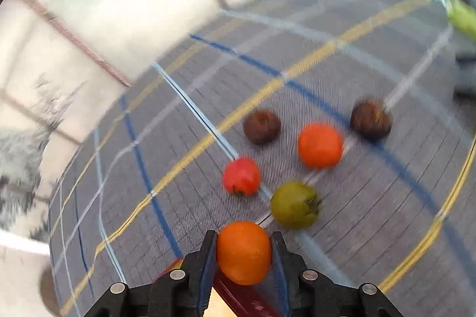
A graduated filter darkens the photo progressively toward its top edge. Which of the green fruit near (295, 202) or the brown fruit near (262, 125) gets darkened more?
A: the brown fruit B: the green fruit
A: the brown fruit
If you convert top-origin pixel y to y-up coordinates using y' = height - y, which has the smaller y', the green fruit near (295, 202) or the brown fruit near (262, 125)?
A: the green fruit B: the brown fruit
A: the green fruit
